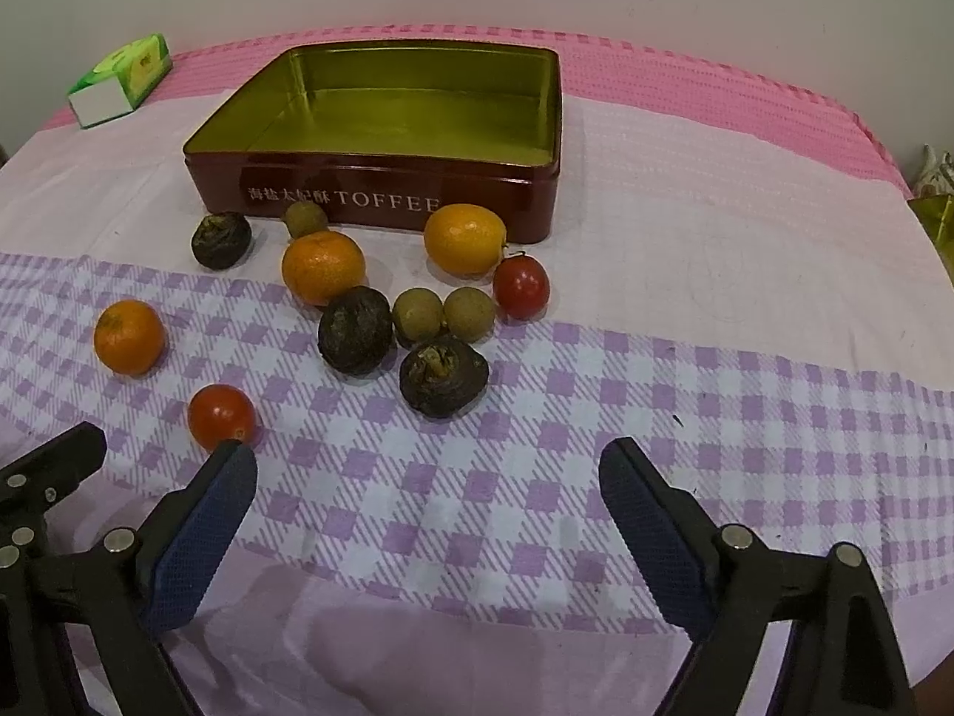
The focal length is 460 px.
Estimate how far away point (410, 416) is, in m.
0.19
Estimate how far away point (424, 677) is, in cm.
12.9
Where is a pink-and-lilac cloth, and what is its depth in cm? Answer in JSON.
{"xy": [433, 596], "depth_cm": 14.8}
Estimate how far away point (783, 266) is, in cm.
22.6
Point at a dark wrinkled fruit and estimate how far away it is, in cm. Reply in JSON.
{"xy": [441, 376], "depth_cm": 18.3}
